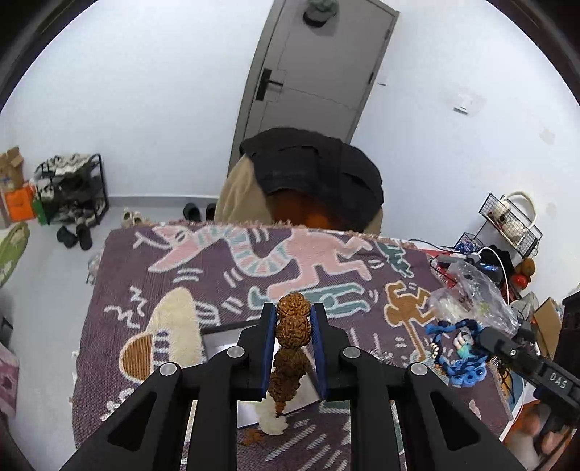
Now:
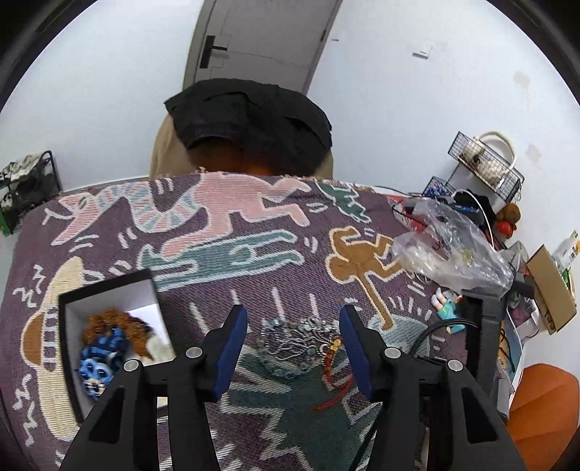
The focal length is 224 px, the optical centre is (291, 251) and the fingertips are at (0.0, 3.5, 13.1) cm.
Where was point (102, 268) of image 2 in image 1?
[213, 302]
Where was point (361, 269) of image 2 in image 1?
[407, 316]
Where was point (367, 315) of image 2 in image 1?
[410, 350]
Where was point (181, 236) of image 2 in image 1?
[280, 282]
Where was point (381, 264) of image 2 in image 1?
[420, 313]
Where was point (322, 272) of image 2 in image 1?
[381, 318]
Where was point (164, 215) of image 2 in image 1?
[262, 261]
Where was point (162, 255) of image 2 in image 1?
[269, 297]
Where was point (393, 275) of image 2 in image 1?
[428, 322]
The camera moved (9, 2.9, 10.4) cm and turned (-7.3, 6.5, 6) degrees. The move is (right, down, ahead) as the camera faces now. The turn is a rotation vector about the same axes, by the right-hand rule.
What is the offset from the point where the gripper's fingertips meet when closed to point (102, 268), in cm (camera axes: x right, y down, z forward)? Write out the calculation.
Match in image 1: (213, 302)
Lens distortion: too large to triangulate
Depth by eye ~ 20.0 cm
Right of the camera ~ -23.2 cm
Down from the camera ~ 2.0 cm
From the fingertips = (right, down, depth) - fingertips = (-23.2, 2.0, 20.0) - (0.0, 3.5, 13.1) = (-23.2, -1.5, 6.9) cm
Is that point where the fingertips would close? no
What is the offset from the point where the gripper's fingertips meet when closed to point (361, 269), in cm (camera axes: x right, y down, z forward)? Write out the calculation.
Match in image 1: (407, 316)
Lens distortion: too large to triangulate
Depth by eye ~ 32.6 cm
Right of the camera ~ 10.6 cm
Down from the camera ~ 2.6 cm
From the fingertips = (right, down, depth) - fingertips = (10.6, 2.6, 32.6) - (0.0, 3.5, 13.1) = (10.6, -0.9, 19.5) cm
Is that point where the fingertips would close? no
